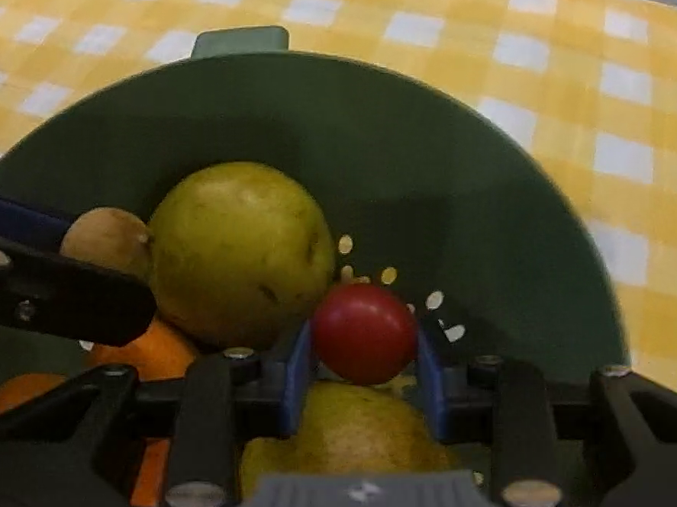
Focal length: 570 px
width of the small red tomato at <365, 332> less than 1.3cm?
(1) No (2) Yes
(1) No
In the image, is the small brown round fruit at <107, 237> down or up with respect to the green colander bowl at <375, 142>?
(1) down (2) up
(1) down
Give the horizontal direction the small brown round fruit at <107, 237> has to move in to be centred in the image.
(1) right (2) left
(1) right
Horizontally in the photo, is the path from the green colander bowl at <375, 142> to the small brown round fruit at <107, 237> to the right or to the left?
(1) left (2) right
(1) left
